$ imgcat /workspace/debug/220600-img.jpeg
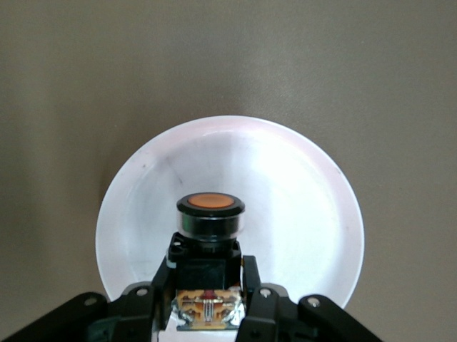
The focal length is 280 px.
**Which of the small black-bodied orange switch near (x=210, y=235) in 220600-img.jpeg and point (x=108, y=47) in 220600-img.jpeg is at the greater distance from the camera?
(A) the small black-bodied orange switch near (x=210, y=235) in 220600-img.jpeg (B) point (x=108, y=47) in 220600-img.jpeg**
B

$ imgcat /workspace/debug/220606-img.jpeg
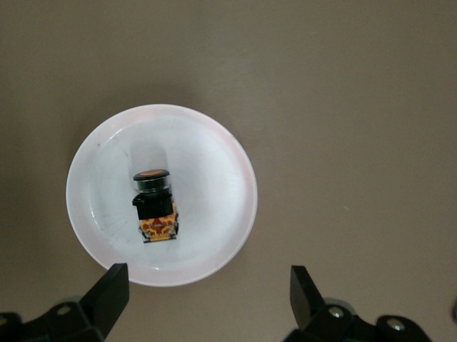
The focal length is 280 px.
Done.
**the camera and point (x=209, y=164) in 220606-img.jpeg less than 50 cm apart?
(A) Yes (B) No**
A

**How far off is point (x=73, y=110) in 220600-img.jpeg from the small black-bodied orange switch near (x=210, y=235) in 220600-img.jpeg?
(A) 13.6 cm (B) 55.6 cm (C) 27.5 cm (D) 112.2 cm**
A

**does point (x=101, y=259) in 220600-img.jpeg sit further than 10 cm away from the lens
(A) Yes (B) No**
A

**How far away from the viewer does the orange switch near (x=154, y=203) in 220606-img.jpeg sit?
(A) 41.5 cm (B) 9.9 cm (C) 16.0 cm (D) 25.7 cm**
D

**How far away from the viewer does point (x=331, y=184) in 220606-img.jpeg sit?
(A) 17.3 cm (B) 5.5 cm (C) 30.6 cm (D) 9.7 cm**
C

